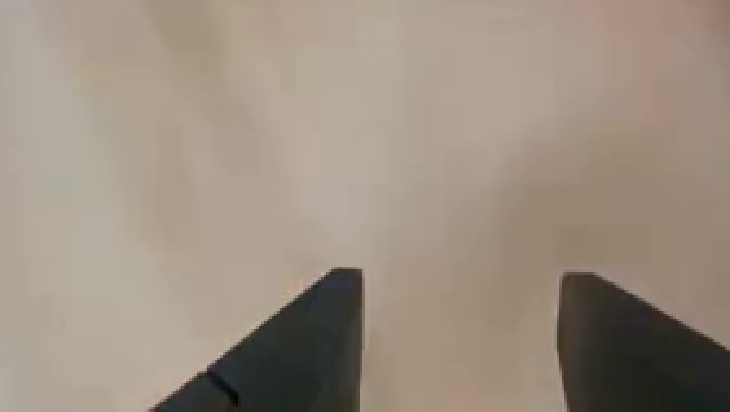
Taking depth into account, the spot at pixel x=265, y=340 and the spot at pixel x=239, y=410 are 1.5 cm apart.
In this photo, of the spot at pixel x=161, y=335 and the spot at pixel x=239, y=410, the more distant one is the spot at pixel x=161, y=335.
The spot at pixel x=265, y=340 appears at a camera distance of 8.3 cm.
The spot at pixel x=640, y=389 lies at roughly 7.9 cm from the camera.
